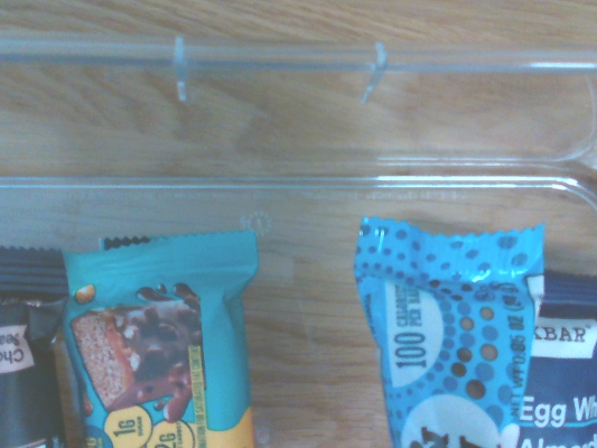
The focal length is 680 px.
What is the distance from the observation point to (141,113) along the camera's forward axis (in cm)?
22.7

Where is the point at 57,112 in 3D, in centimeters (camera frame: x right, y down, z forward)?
(-7.9, -3.7, 22.3)

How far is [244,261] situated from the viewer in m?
0.205

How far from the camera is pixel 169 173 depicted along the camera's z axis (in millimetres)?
227

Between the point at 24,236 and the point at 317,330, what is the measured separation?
0.332 ft

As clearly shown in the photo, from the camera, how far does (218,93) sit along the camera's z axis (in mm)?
231

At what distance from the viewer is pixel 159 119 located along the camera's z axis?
0.747 feet

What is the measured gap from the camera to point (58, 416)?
193 millimetres

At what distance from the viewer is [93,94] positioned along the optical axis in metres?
0.225

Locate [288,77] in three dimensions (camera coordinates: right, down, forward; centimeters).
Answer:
(-0.3, -5.1, 23.5)

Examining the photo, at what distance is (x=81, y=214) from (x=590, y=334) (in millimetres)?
163

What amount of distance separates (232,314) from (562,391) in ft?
0.323

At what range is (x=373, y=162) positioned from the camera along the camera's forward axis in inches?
9.36

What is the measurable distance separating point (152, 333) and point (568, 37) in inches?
7.14

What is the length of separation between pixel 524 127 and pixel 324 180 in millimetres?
76

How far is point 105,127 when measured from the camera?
22.5 centimetres

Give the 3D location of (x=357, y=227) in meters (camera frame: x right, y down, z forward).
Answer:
(0.021, 0.001, 0.236)

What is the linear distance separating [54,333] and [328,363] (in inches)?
3.54
